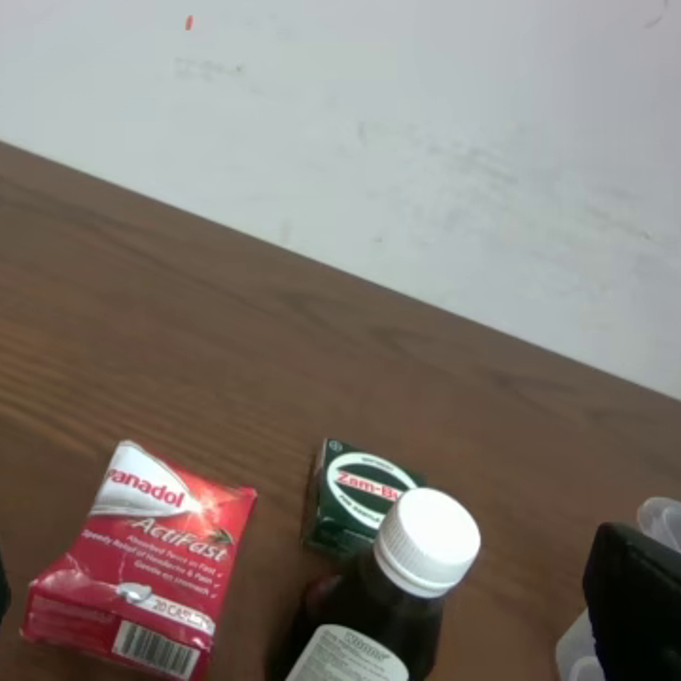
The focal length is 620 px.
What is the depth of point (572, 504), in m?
0.42
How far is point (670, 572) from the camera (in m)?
0.07
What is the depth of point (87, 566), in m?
0.23
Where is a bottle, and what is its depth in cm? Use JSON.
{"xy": [362, 636], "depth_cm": 20.7}
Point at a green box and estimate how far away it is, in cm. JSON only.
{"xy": [358, 481], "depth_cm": 33.5}
